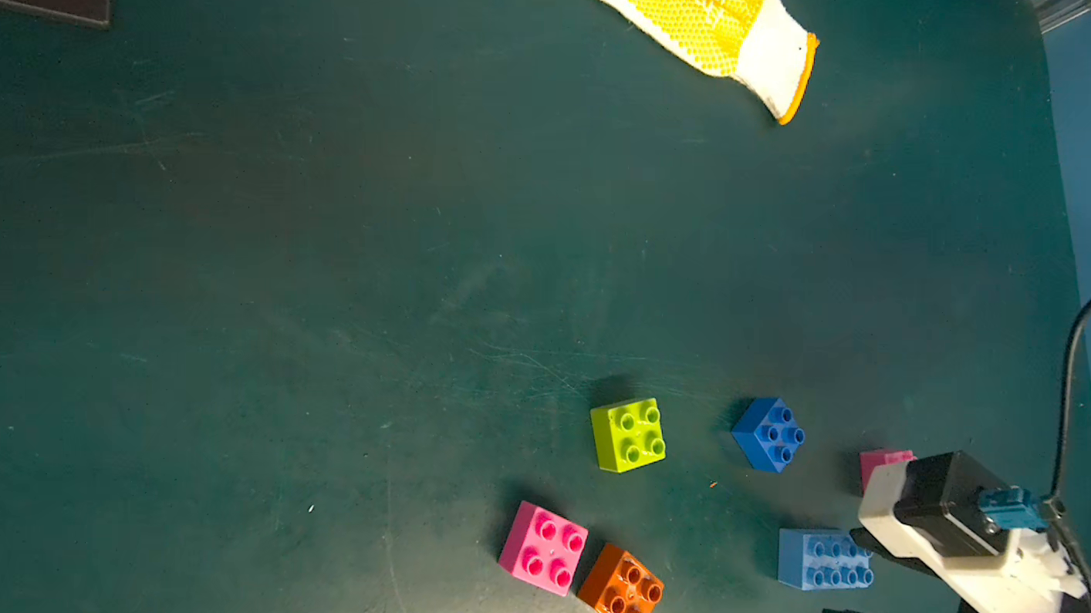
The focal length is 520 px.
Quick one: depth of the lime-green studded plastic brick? 10.6 inches
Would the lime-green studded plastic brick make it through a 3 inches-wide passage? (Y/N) Y
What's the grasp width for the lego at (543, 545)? 1.4 inches
